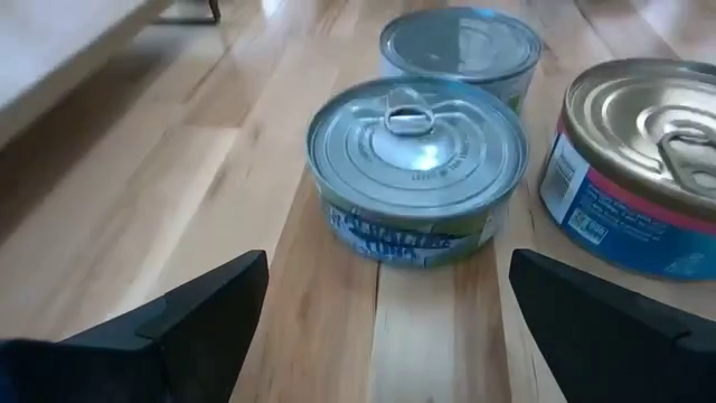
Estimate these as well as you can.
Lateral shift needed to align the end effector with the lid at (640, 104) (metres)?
0.094m right
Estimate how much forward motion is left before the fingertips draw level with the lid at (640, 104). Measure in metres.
0.042m
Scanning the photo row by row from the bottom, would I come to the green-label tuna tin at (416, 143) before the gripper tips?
no
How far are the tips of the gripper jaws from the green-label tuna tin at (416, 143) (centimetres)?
5.0cm
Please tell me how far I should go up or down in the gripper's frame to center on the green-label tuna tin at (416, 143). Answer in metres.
0.031m up
